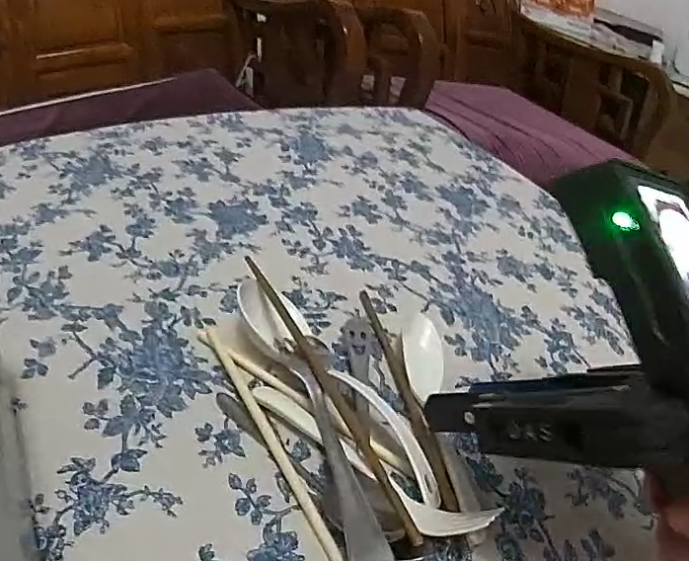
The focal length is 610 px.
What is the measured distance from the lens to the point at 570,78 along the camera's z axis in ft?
4.76

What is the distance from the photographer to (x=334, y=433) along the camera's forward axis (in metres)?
0.29

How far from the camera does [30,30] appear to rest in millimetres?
1095

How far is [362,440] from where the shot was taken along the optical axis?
285 millimetres

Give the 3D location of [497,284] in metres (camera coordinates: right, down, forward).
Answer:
(0.120, -0.001, 0.471)

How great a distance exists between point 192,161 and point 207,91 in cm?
65.9

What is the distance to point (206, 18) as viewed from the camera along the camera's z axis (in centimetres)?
126.2

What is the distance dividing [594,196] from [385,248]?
0.963 ft

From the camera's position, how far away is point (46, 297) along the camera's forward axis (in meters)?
0.38

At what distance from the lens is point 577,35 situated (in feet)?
5.17

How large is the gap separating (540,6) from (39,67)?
1.35 meters

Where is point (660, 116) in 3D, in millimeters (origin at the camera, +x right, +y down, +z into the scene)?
(731, -414, 1231)

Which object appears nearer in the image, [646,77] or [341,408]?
[341,408]

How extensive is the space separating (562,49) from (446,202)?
1.15 meters

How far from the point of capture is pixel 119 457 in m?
0.27

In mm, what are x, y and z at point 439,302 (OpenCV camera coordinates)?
(68, 14, 434)

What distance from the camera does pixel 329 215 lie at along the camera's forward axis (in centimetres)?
52.2

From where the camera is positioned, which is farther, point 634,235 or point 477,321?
point 477,321

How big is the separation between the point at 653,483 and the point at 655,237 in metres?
0.09

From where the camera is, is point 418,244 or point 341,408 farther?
point 418,244

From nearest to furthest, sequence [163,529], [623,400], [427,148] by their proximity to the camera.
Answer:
[623,400] < [163,529] < [427,148]

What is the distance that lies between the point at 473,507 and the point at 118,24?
1.24 m

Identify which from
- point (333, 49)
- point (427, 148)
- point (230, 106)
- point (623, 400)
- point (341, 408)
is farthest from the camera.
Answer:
point (230, 106)
